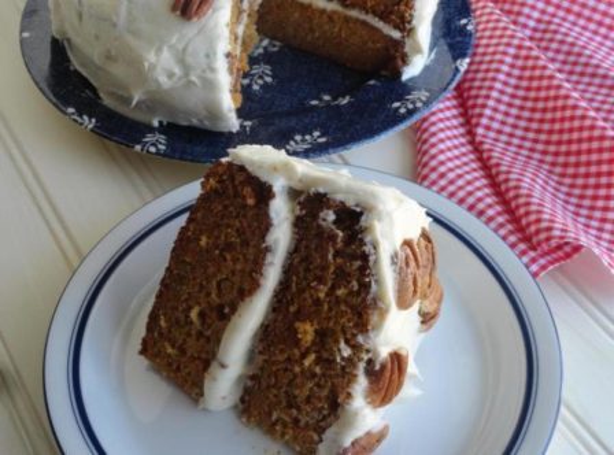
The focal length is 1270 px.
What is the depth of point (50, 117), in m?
0.672
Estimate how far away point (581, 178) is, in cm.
62.3
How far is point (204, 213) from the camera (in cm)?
49.9
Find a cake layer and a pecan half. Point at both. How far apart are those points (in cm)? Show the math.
Cake layer: at (210, 276), depth ≈ 49.8 cm
Pecan half: at (415, 270), depth ≈ 47.4 cm
Offset across the image ≈ 7.9 cm
Depth offset = 49.8 - 47.4 = 2.4 cm
Total distance = √(offset across the image² + depth offset²) = √(7.9² + 2.4²) = 8.3 cm
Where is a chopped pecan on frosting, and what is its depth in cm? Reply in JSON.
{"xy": [387, 378], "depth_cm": 47.1}
